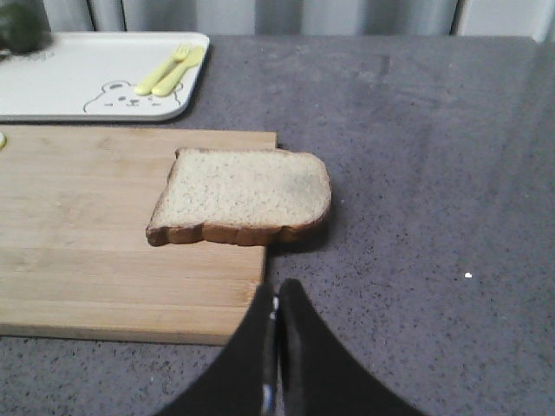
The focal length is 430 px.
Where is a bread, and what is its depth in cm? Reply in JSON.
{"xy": [231, 197], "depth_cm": 33.9}
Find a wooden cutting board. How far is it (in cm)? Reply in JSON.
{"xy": [83, 276], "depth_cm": 30.0}
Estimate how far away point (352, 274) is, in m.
0.321
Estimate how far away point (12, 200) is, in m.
0.363
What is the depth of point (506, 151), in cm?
44.1
